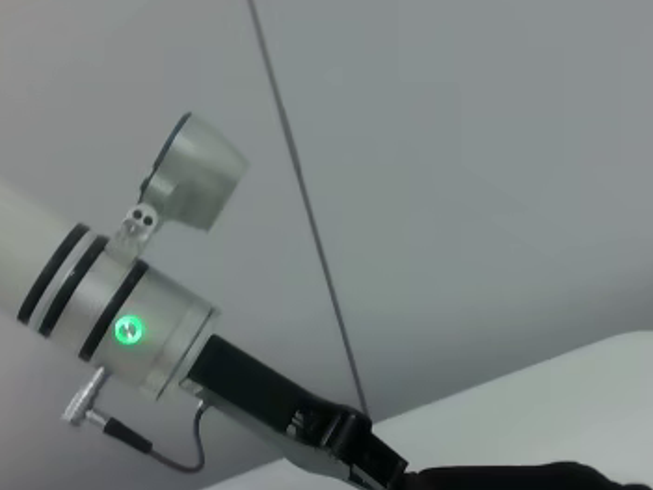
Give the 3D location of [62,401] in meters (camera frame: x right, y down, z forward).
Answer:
(-0.189, 0.112, 0.815)

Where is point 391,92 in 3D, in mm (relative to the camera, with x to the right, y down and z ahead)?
(47, -111, 820)

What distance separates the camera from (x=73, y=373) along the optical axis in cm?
81.3

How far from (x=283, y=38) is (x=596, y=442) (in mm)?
350

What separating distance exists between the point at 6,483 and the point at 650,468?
1.503 ft

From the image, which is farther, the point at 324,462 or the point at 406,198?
the point at 406,198

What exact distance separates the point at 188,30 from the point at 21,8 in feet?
0.363

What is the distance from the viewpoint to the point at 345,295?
84.9 centimetres

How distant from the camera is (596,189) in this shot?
0.866 m

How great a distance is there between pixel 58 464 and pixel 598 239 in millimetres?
441

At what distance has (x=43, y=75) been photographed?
0.774 m

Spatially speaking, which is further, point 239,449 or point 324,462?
point 239,449

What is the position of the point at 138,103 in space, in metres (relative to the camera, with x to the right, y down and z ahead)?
(-0.131, -0.098, 0.790)

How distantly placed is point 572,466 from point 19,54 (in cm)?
44.8

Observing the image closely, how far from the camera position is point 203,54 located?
0.791m

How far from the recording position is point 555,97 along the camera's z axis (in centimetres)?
84.3

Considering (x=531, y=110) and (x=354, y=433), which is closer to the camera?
(x=354, y=433)

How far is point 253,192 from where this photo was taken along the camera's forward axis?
0.819m

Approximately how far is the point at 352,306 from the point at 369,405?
81 millimetres

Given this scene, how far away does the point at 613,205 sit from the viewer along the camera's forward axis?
2.857 ft

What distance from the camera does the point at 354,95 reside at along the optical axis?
0.816 metres
